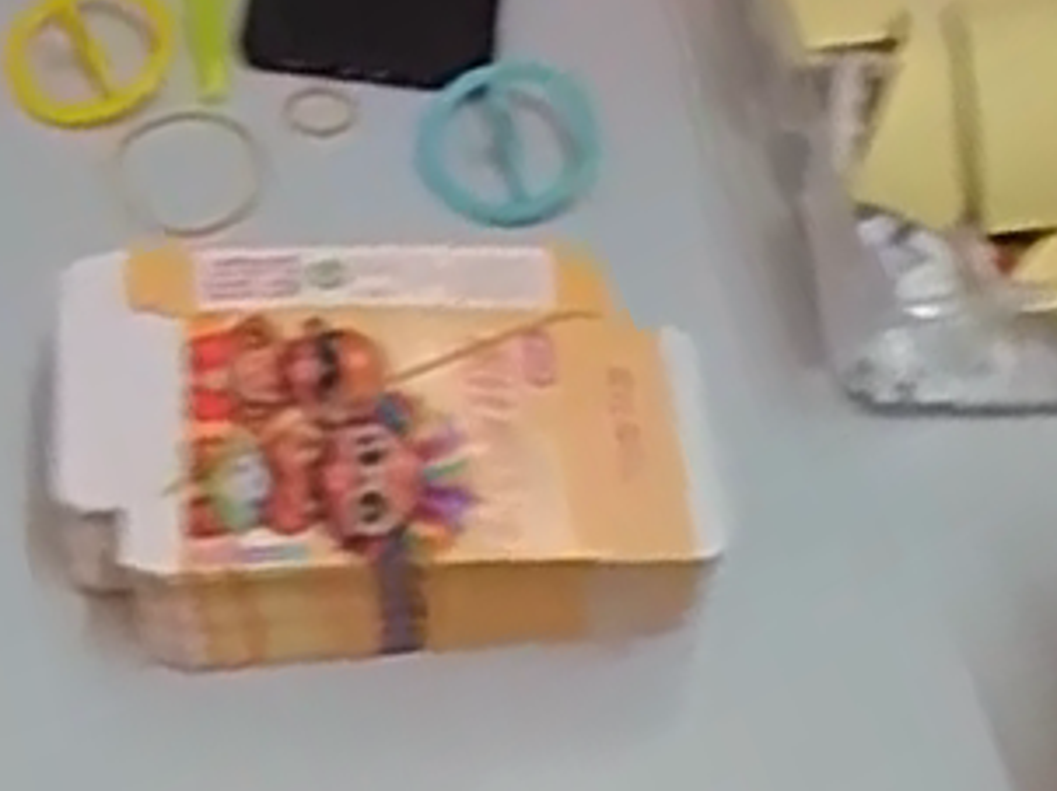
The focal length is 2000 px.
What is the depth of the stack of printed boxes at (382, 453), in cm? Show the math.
Edge pixels: (47, 453), (710, 453)
Real size ≈ 15.6 cm
Size in the image = 710 − 47 = 663 px
Depth = focal length × real size / size in the image = 2000 × 15.6 / 663 = 47.1 cm
